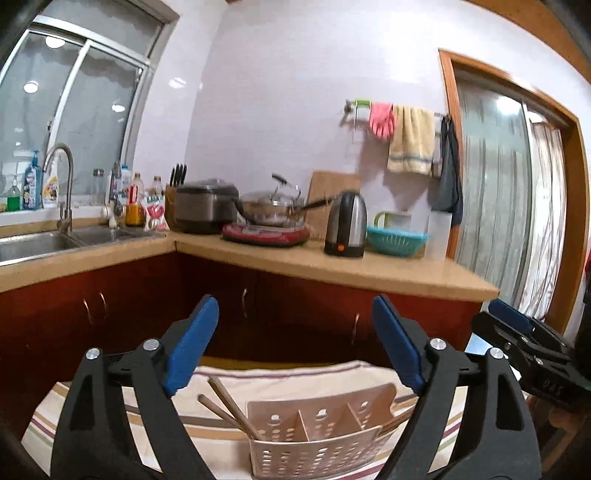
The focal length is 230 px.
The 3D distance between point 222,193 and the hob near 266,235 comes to 0.318m.
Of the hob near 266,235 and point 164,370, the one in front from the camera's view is point 164,370.
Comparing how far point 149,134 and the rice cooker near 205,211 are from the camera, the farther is point 149,134.
